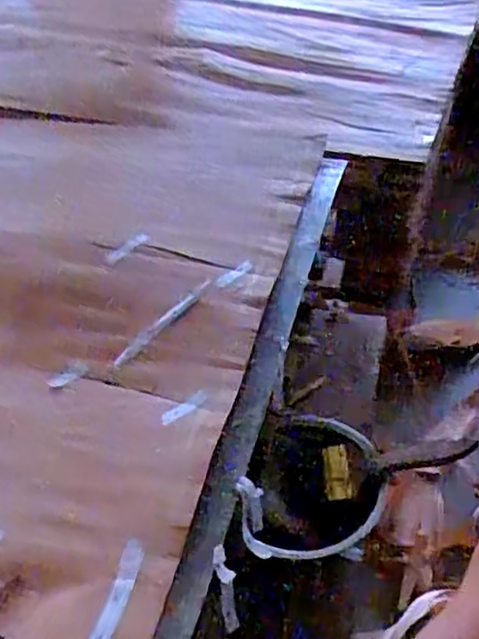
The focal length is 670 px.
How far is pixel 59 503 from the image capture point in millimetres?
542

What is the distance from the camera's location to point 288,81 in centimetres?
193.4

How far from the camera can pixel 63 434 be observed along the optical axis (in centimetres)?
60.0

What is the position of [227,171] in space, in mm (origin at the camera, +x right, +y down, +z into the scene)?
(-16, -208, 953)

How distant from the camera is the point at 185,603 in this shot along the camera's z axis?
0.491 m

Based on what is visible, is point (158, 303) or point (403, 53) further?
point (403, 53)

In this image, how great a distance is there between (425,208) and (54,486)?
159.4cm

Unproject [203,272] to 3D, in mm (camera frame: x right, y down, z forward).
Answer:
(-40, -53, 762)

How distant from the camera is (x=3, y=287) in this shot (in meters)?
0.751

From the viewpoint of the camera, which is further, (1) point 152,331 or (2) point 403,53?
(2) point 403,53

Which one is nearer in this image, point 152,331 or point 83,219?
point 152,331

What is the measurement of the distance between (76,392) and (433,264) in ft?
5.464

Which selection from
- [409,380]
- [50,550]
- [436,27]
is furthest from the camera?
[436,27]

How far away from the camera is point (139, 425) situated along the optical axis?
0.608m

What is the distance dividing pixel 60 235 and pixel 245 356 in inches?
12.27

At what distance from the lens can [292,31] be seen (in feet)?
7.161

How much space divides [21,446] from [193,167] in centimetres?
51.1

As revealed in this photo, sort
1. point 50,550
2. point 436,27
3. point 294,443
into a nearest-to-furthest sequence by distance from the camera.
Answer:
point 50,550, point 294,443, point 436,27

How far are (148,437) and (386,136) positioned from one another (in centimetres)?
147.9

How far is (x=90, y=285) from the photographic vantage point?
2.443 ft

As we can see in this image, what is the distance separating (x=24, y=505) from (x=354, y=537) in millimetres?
305

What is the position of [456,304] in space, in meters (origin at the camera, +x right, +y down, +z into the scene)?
(0.701, -0.048, 2.143)

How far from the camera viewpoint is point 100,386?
647mm
